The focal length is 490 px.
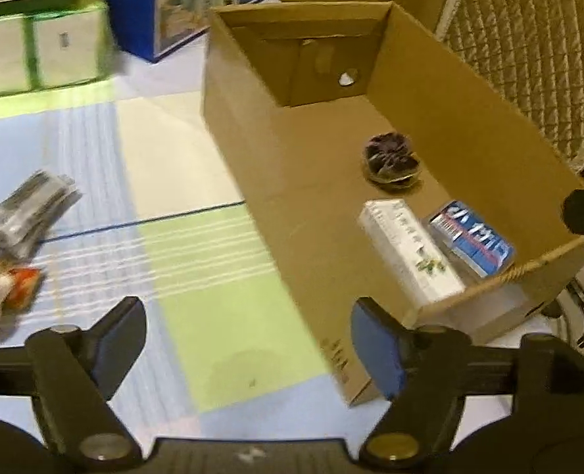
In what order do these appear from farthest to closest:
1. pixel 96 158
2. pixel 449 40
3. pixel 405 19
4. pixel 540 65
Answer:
pixel 449 40 > pixel 540 65 > pixel 405 19 > pixel 96 158

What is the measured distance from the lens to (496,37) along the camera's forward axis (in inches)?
32.11

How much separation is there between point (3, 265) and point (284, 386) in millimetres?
232

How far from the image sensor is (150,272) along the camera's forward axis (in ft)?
1.236

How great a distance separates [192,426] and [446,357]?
0.833ft

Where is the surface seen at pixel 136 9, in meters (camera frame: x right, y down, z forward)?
(-0.179, -0.263, 0.506)

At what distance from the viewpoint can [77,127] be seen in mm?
462

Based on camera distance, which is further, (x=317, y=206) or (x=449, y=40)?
(x=449, y=40)

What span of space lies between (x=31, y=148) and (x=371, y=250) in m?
0.355

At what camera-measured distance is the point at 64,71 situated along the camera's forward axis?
0.482 m

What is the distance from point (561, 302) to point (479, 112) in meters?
0.383

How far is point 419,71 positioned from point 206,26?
30.1 cm

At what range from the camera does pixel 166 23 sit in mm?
529

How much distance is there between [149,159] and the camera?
0.453 m

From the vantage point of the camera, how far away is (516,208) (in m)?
0.416

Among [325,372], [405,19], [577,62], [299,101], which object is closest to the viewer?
[325,372]

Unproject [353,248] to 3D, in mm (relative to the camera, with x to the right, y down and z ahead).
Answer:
(35, 7, 279)

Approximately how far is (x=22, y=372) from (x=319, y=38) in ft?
1.535

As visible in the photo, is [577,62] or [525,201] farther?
[577,62]

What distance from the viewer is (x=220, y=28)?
0.392m

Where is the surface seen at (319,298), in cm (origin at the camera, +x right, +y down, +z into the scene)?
(1.9, 4.3, 33.9)

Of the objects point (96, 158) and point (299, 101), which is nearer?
point (96, 158)

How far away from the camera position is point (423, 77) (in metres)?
0.484
